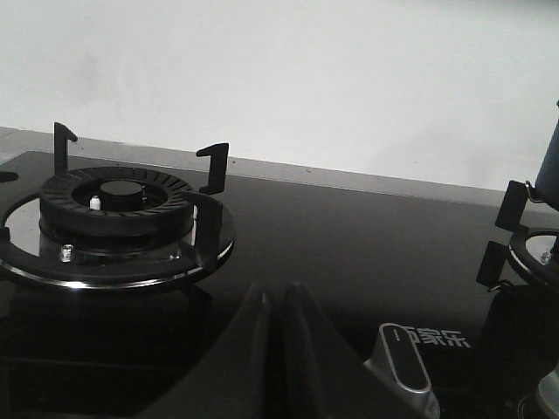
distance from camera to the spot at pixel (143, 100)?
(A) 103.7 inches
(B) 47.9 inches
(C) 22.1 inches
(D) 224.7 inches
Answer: (C)
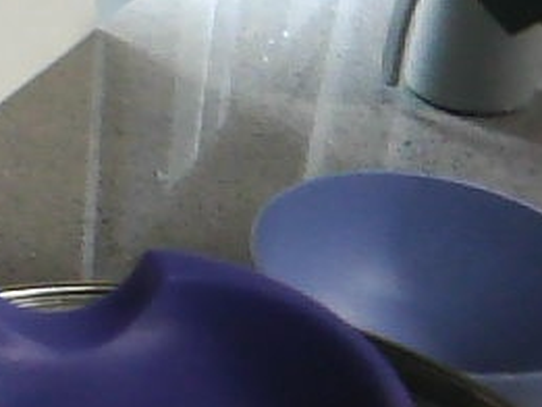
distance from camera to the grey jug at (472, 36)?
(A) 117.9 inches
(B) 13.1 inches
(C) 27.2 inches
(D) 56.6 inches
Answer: (C)
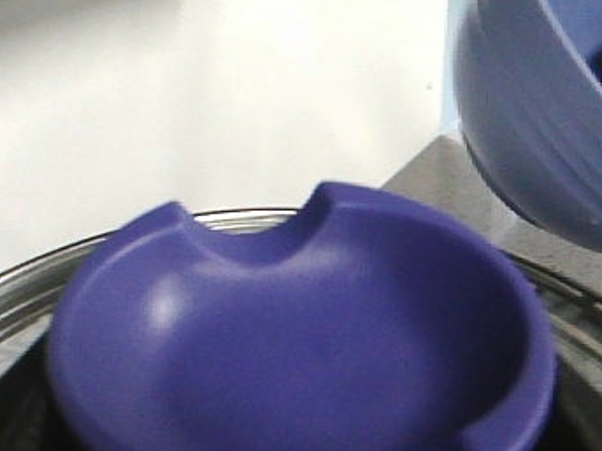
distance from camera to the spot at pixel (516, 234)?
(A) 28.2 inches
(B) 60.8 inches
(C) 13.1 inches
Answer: (A)
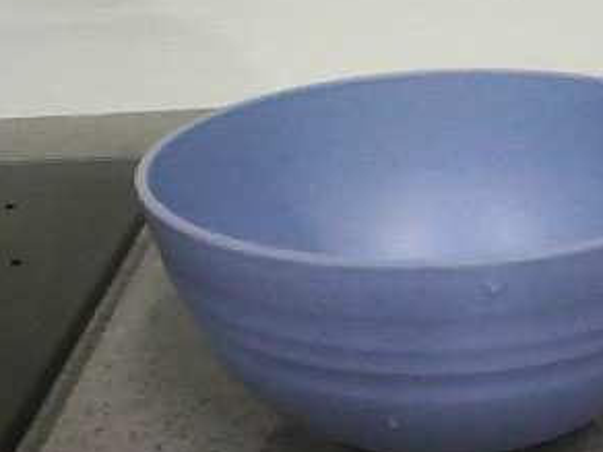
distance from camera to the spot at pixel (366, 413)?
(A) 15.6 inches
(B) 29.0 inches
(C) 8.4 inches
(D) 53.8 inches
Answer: (C)
